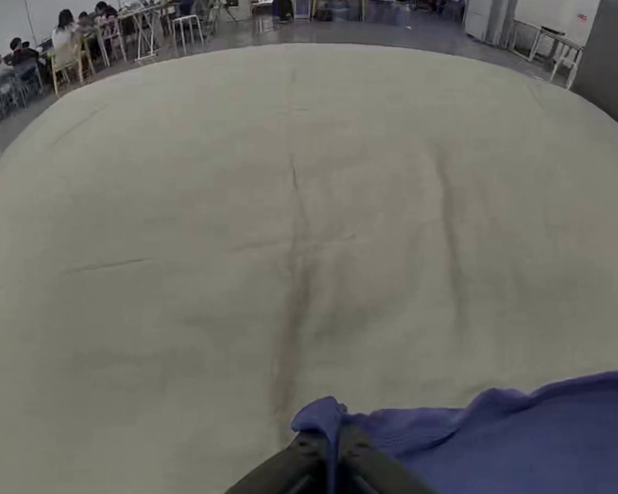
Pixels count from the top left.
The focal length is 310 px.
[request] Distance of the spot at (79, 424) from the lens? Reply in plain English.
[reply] From the lens, the spot at (79, 424) is about 0.159 m away.
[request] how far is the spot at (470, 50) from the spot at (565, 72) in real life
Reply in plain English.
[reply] Going straight from the spot at (565, 72) to the spot at (470, 50) covers 2.306 m.
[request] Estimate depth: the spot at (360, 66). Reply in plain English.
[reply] The spot at (360, 66) lies at roughly 0.647 m from the camera.
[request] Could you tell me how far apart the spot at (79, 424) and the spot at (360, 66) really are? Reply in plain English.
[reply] The segment joining the spot at (79, 424) and the spot at (360, 66) has a length of 0.787 m.
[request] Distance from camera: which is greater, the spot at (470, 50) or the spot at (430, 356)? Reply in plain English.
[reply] Looking at the spot at (470, 50) and the spot at (430, 356), the one further back is the spot at (470, 50).
